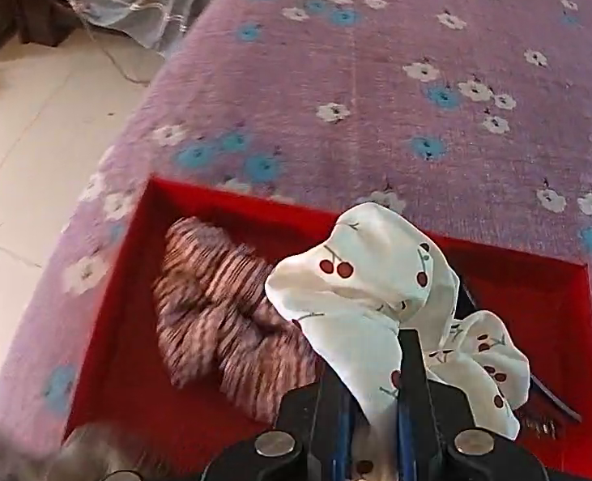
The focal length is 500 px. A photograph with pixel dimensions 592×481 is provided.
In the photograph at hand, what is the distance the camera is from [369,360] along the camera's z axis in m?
0.102

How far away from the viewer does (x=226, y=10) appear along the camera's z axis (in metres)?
0.374

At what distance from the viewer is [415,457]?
7.9cm

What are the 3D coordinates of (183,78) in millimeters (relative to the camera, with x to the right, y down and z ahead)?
(-81, -110, 328)

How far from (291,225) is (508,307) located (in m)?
0.126

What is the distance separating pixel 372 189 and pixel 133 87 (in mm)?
1298

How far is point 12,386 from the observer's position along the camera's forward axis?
0.219m

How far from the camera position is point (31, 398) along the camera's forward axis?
21.6 cm

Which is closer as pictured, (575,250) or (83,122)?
(575,250)

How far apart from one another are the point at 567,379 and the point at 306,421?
199 mm

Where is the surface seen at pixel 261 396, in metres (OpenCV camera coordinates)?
(-0.016, 0.066, 0.204)

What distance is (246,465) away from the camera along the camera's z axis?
0.257ft

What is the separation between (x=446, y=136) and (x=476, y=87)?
6.6 centimetres

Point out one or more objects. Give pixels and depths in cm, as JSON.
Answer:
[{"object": "red tray", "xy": [110, 347], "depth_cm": 21.8}, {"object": "white cherry-print scrunchie", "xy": [378, 283], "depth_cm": 11.2}, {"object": "striped scrunchie", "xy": [224, 323], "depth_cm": 20.7}]

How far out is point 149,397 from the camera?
8.50 inches

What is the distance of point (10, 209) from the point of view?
3.853 ft

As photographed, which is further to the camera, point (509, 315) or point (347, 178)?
point (347, 178)
